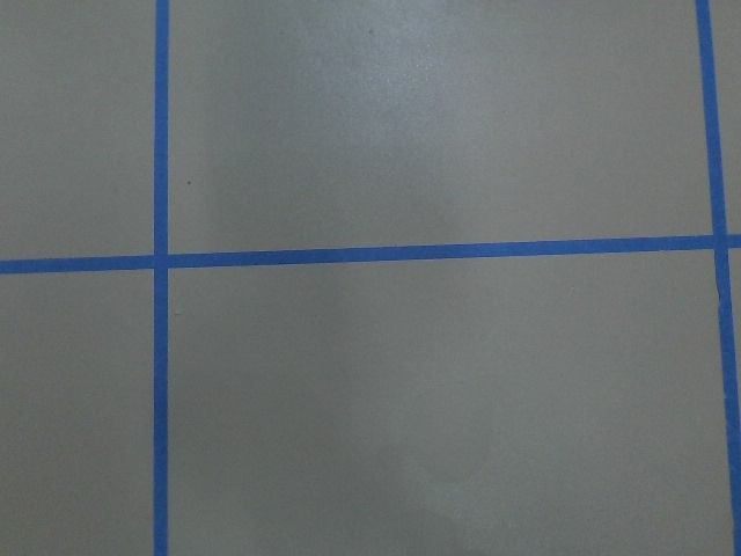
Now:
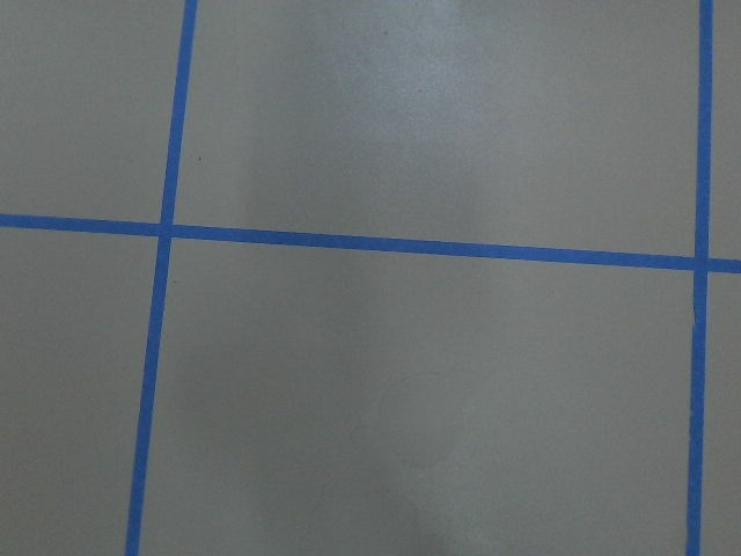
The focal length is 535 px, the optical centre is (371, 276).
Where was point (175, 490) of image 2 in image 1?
[200, 533]
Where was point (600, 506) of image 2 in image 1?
[642, 502]
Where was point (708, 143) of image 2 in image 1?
[714, 115]
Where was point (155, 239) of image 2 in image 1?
[151, 271]
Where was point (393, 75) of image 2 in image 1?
[383, 76]
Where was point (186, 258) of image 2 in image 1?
[185, 289]
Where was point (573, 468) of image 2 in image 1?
[611, 465]
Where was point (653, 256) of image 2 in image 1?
[671, 238]
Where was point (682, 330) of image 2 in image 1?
[708, 312]
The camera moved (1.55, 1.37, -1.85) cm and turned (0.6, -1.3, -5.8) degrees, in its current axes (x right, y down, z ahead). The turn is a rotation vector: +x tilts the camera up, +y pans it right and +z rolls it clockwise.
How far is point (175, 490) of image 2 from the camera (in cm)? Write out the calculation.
Match in image 1: (200, 533)
Lens distortion: small
With the camera's turn undone = (200, 533) rotated by (-0.6, 1.3, 5.8) degrees = (187, 520)
Parallax in y = 520 - 490 = 30 px
Pixels from centre = 520 - 276 = 244 px
Depth = (focal length * move down - pixels from centre * move ahead) / parallax = (535 * 1.37 - 244 * (-1.85)) / 30 = (732.95 - (-451.4)) / 30 = 1184.35 / 30 = 39.5 cm
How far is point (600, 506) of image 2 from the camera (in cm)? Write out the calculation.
Match in image 1: (642, 502)
Lens distortion: small
With the camera's turn undone = (642, 502) rotated by (-0.6, 1.3, 5.8) degrees = (634, 539)
Parallax in x = 634 - 600 = 34 px
Pixels from centre = 634 - 371 = 263 px
Depth = (focal length * move right - pixels from centre * move ahead) / parallax = (535 * 1.55 - 263 * (-1.85)) / 34 = (829.25 - (-486.55)) / 34 = 1315.8 / 34 = 38.7 cm
